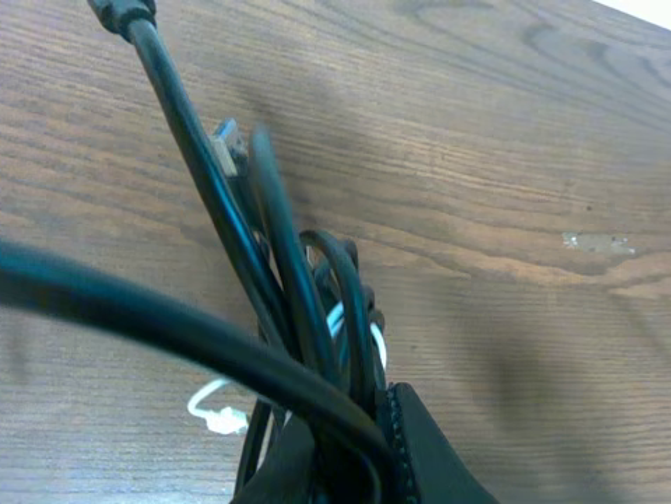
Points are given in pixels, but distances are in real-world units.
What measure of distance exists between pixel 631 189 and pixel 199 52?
408 millimetres

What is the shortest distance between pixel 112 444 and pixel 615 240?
42.2cm

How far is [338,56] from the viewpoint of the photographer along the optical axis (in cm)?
36.8

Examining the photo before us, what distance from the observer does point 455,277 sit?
34.0 centimetres

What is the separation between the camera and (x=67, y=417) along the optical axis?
0.812ft

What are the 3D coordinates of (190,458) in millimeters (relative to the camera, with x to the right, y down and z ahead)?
(-81, 116, 258)

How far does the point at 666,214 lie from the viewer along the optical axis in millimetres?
430

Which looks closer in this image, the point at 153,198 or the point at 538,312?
the point at 153,198

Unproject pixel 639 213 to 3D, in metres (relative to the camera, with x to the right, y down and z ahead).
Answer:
(0.295, -0.037, 0.419)

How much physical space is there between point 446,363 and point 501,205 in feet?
0.470

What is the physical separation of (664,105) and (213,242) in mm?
509

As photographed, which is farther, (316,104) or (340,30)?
(340,30)

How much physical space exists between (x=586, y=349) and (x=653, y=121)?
11.20 inches

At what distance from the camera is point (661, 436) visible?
13.91 inches

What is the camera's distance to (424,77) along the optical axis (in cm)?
38.9

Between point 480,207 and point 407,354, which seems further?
point 480,207

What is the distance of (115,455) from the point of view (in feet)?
0.816

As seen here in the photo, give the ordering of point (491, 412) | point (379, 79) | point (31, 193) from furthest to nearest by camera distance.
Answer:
point (379, 79) → point (491, 412) → point (31, 193)

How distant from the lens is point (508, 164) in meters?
0.388

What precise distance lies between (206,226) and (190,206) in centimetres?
1.6

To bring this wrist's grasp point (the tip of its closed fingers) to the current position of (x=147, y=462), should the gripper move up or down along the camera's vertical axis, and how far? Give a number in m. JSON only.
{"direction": "down", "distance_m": 0.081}

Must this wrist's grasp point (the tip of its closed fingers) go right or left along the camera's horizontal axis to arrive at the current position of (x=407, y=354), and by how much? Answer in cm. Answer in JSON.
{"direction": "right", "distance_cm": 4.5}

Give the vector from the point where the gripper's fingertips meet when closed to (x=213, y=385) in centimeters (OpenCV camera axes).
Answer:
(-7.6, 4.4, 17.3)

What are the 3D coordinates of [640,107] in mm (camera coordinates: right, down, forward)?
(331, -157, 468)

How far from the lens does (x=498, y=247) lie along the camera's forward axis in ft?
1.179

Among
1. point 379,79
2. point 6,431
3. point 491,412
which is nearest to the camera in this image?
point 6,431

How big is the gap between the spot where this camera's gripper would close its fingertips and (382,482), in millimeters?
24
